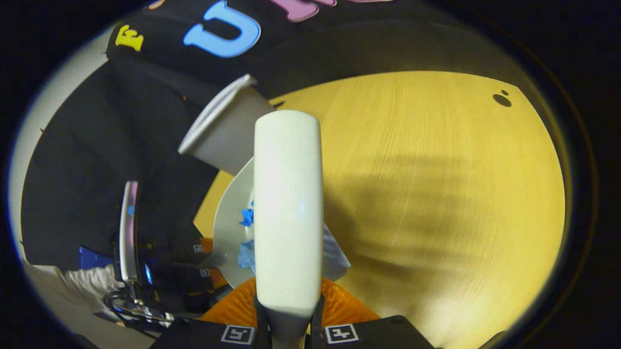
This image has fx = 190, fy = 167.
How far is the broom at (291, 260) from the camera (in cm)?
9.6
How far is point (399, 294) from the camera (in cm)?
19.7
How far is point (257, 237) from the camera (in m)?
0.093
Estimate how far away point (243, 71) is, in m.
0.460
